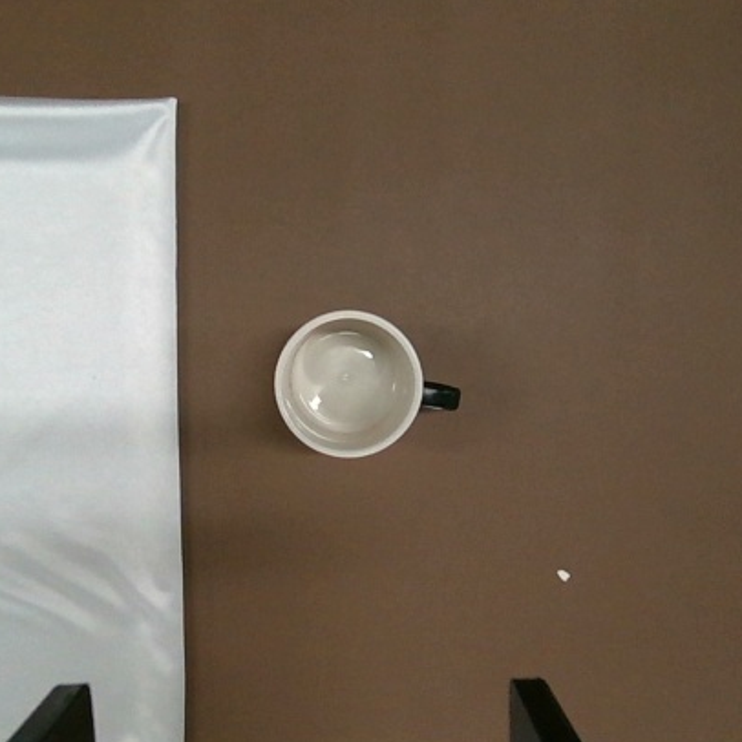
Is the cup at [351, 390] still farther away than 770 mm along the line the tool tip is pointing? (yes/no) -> no
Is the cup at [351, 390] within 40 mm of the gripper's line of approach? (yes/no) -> no
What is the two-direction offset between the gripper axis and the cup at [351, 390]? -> right by 16 mm, up by 49 mm
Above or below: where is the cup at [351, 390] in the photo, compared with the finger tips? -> above
